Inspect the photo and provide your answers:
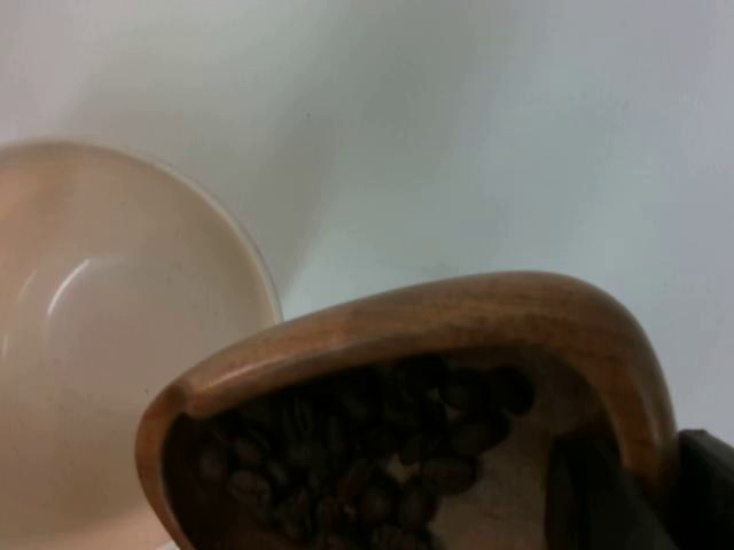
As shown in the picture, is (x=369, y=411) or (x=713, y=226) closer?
(x=369, y=411)

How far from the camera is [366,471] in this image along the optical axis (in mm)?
123

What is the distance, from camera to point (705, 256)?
10.35 inches

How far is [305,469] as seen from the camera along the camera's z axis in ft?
0.406

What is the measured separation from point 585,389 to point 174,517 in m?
0.079

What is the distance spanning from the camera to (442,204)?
0.898 feet

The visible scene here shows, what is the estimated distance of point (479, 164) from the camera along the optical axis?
271mm

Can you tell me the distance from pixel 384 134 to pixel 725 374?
15.8cm

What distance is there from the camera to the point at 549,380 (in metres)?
0.113

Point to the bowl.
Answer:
(116,322)

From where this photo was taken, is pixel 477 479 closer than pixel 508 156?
Yes

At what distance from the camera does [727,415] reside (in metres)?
0.267

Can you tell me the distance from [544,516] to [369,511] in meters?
0.030

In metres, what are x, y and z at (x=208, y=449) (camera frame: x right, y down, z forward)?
(-0.028, 0.028, 0.125)

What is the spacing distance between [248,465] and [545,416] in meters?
0.052

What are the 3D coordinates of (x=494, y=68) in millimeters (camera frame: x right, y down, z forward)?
(49, -86, 267)

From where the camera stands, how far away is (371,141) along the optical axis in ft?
0.901
